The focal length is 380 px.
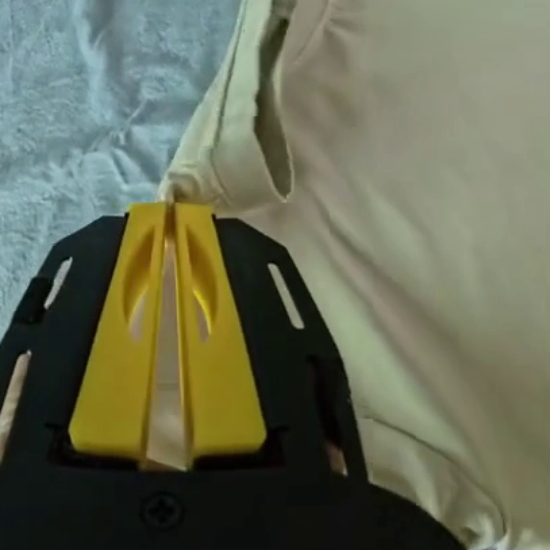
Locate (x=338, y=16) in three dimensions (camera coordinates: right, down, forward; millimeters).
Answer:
(61, -194, 256)

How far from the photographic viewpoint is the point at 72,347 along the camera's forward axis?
7.0 cm

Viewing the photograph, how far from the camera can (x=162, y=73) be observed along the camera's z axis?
0.887 ft

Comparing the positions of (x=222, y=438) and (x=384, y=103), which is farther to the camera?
(x=384, y=103)

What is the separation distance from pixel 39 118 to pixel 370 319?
1.074 ft

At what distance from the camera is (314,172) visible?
251 millimetres

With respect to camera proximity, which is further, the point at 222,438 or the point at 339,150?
the point at 339,150

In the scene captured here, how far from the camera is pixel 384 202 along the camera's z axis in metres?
0.250

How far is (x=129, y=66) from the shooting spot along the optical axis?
0.899ft

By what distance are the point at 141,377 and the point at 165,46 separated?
0.297 meters

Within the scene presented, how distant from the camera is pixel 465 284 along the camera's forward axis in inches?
9.71

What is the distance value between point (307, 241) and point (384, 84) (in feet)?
0.415

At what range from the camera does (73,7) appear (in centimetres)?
28.2

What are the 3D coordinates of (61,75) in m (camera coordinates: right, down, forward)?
(-0.194, -0.187, 0.283)

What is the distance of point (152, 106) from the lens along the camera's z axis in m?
0.271

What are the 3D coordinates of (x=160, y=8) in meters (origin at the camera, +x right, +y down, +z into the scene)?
(-0.090, -0.235, 0.272)

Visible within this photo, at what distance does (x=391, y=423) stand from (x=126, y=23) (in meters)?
0.386

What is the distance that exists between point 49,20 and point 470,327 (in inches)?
18.41

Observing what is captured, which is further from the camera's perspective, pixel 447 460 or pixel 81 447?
pixel 447 460

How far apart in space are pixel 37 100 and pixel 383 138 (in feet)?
1.018

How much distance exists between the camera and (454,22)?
0.246 meters
